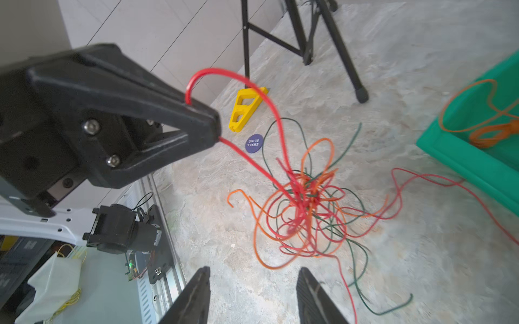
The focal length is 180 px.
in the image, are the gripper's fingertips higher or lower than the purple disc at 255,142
Lower
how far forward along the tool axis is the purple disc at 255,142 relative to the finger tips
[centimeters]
36.3cm
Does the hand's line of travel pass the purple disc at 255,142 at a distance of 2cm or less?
No
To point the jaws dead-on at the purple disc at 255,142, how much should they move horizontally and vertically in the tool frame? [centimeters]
0.5cm to the right and 5.1cm down
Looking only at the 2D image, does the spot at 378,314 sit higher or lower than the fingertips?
Lower
